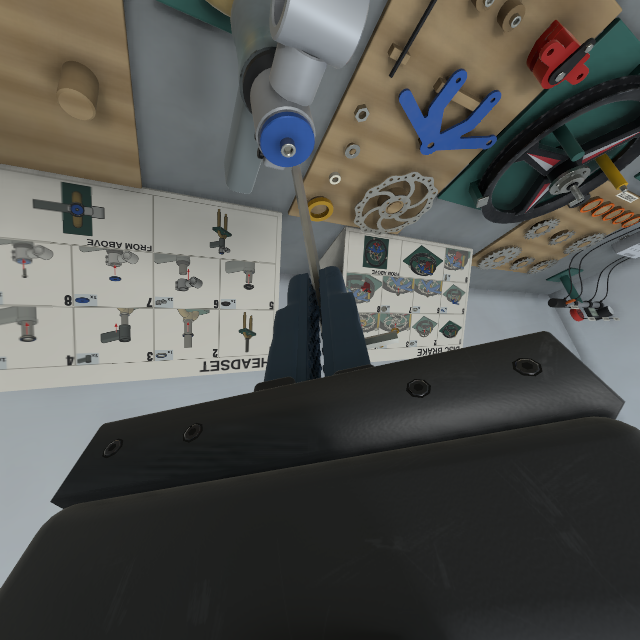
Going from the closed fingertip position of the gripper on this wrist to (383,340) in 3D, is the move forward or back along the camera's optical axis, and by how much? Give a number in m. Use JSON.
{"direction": "back", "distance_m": 0.018}

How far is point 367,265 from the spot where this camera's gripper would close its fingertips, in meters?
0.522

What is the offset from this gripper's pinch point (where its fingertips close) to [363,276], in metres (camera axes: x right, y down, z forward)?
(0.099, -0.080, 0.498)

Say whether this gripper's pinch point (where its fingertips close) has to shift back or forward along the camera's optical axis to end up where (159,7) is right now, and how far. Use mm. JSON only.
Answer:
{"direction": "forward", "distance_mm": 120}

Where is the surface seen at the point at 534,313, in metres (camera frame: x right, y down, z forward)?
(0.932, -0.028, 1.255)

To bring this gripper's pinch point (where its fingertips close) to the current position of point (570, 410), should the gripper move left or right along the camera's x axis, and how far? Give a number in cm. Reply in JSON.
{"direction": "right", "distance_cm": 4.2}

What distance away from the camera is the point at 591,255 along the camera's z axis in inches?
40.14

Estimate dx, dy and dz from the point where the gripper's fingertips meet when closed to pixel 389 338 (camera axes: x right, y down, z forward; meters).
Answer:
(0.033, 0.026, -0.019)

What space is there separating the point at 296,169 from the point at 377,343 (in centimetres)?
11.9

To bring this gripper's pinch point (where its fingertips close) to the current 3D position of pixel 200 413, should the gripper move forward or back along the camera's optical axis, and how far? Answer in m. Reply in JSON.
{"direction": "back", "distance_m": 0.082}

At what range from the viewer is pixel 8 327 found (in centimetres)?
38.9

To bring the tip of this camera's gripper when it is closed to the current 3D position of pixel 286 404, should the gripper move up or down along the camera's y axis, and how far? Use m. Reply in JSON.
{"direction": "down", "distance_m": 0.036}

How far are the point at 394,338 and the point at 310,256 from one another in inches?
2.45

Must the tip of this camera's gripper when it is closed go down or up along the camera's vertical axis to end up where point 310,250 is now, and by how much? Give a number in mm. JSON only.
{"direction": "up", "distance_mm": 20}

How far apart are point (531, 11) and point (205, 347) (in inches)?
24.17

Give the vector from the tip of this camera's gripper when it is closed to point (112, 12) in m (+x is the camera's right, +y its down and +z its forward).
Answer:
(-0.188, -0.262, 0.111)

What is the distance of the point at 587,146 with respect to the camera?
48.7cm

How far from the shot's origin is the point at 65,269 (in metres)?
0.409

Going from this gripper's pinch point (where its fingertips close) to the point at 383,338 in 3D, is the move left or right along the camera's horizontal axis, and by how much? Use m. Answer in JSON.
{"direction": "right", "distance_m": 0.030}

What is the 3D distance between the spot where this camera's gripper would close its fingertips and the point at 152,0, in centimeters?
33.7
